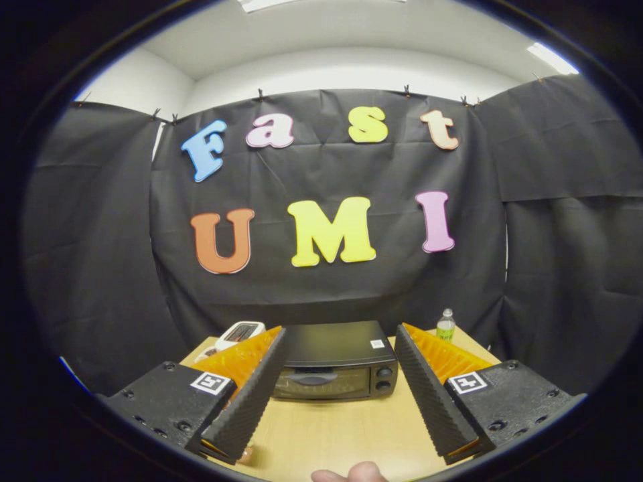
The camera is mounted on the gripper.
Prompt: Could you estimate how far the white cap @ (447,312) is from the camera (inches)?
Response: 22.3in

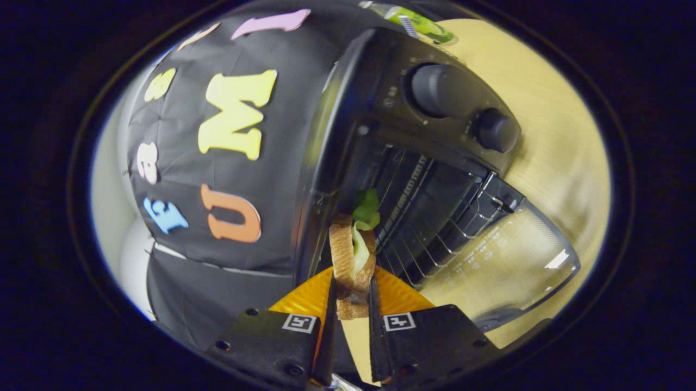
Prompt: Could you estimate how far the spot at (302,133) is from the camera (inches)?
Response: 20.3in

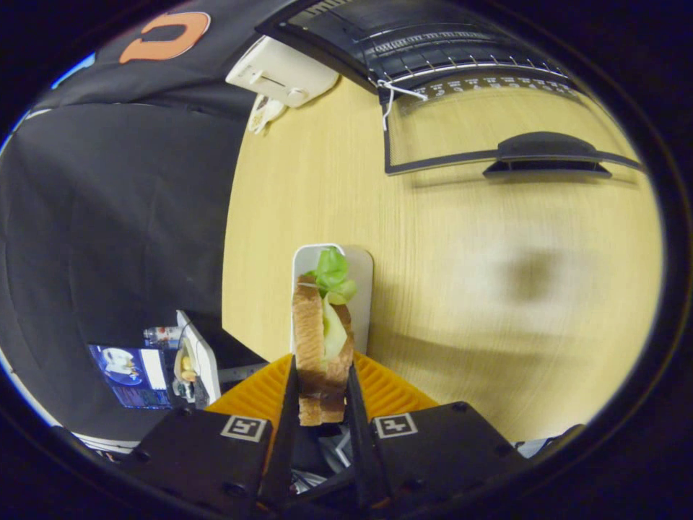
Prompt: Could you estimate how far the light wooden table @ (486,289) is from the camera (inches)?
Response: 6.3in

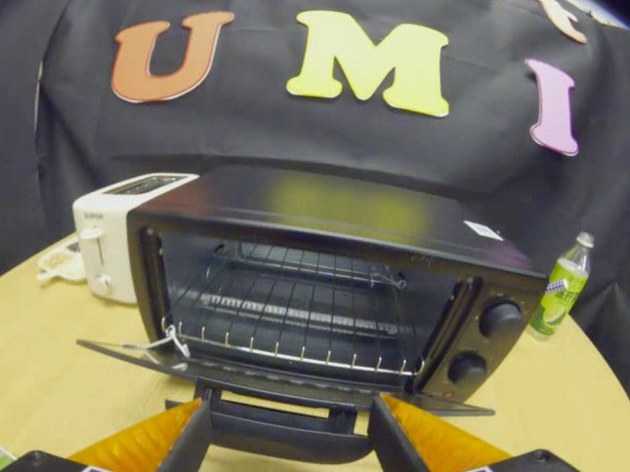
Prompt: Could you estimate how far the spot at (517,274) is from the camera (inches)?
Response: 8.0in

